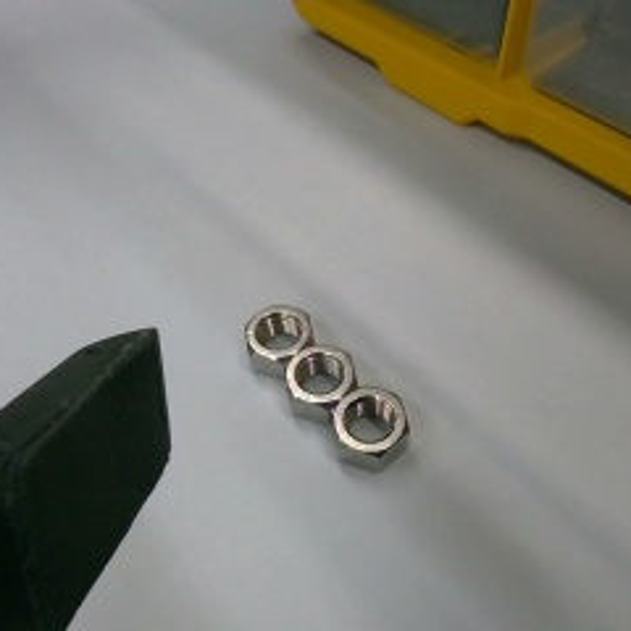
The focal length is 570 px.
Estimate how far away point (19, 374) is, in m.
0.181
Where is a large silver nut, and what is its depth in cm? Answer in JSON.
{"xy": [372, 403], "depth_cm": 16.9}
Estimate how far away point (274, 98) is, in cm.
27.6
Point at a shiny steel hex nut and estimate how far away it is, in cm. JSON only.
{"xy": [322, 364], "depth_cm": 17.9}
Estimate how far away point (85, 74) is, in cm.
28.9
